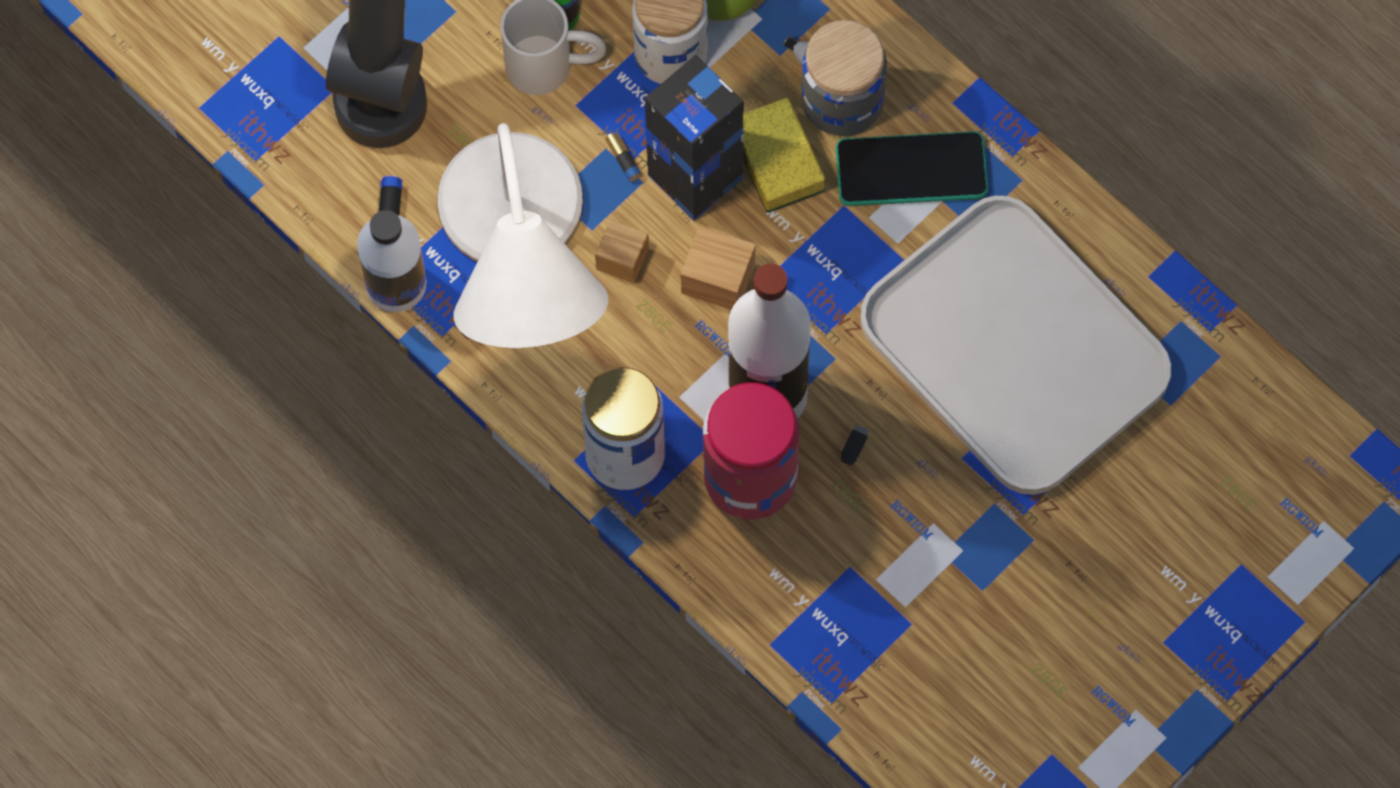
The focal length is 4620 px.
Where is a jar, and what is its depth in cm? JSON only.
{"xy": [623, 428], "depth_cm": 429.1}
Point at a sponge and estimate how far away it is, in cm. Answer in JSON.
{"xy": [780, 156], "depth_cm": 450.8}
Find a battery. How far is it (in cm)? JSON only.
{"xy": [623, 156], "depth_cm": 453.0}
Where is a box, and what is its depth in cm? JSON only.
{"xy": [694, 137], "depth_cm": 434.7}
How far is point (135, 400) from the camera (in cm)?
526.5
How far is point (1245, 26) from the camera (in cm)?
542.0
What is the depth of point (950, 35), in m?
5.42
